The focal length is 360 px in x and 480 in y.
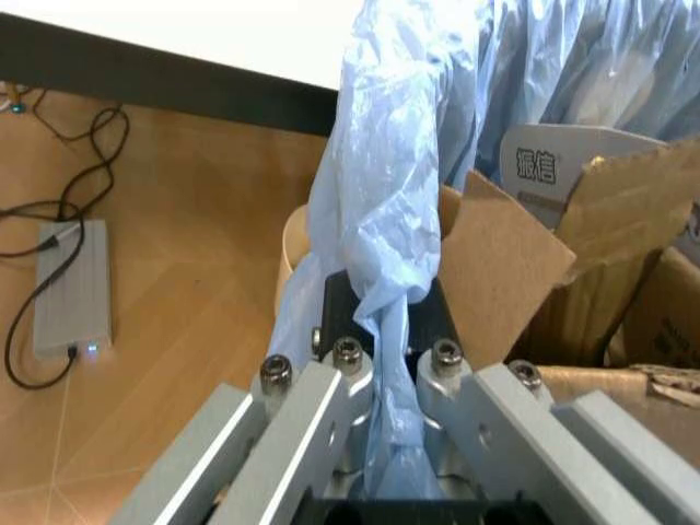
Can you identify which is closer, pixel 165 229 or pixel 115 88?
pixel 115 88

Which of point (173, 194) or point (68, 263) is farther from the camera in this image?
point (173, 194)

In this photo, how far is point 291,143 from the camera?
137.1 centimetres

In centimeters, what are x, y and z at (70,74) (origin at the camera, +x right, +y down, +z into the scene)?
(-30.7, -15.8, 38.9)

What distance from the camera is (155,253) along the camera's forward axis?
3.256 feet

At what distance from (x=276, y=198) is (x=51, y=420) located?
0.75m

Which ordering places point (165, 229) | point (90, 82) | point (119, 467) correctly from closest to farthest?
point (90, 82), point (119, 467), point (165, 229)

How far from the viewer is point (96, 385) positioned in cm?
80.9

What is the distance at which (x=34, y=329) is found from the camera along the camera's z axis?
2.543ft

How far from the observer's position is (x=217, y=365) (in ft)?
3.03

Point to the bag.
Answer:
(383, 328)

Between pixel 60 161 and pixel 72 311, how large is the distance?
39.9 cm

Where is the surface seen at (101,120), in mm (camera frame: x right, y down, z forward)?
(-776, -340, 1108)

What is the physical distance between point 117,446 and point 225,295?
0.37m

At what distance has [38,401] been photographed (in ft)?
2.48

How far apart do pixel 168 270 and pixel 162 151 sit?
1.130 ft

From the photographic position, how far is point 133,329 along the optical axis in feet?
2.91

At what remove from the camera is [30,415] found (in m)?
0.74
